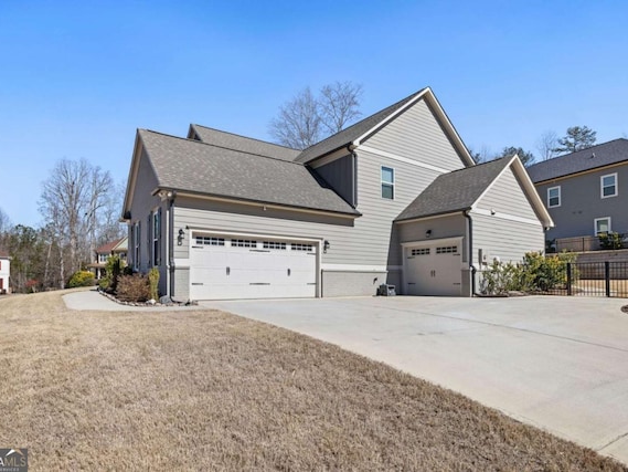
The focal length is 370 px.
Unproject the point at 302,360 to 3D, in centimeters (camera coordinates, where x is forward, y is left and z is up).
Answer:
(491, 15, -166)

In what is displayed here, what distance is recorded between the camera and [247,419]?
11.0 ft

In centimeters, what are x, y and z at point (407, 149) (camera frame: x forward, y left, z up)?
(1736, -440, 405)

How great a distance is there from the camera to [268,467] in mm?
2673

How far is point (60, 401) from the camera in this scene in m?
3.70

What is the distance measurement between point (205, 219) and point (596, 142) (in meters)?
53.7

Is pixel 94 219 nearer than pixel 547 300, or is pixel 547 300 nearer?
pixel 547 300

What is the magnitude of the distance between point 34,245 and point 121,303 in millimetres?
50503

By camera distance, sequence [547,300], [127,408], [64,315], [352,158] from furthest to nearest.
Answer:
[352,158] > [547,300] > [64,315] > [127,408]

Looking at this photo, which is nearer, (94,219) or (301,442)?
(301,442)

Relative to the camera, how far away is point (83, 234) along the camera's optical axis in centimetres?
3998

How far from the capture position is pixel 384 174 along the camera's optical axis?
16596 millimetres

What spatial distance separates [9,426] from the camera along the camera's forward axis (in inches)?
128

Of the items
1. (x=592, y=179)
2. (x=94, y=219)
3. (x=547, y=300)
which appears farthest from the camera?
(x=94, y=219)

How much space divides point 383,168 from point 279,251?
6.38 meters

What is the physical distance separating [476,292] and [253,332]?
10311 millimetres

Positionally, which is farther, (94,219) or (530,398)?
(94,219)

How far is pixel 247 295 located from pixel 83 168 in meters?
35.1

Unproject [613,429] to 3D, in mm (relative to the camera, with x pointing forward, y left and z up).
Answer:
(3334, -2681, -1731)

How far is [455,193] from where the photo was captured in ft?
51.1

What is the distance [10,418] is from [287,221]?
10700mm

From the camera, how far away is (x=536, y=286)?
1532cm

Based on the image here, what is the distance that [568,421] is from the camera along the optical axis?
3.45 metres
